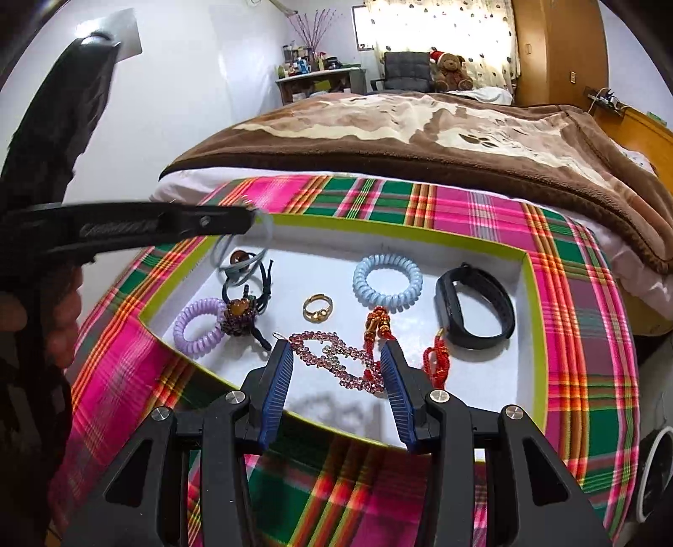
In camera coordinates, the spot at (408, 100) has a depth of 1.087 meters.
The shallow tray at (379, 229) lies at roughly 0.203 meters from the camera.
The spot at (406, 419) sits 0.072 meters from the camera.
The estimated depth of the spot at (393, 238) from the camera is 0.202 meters.
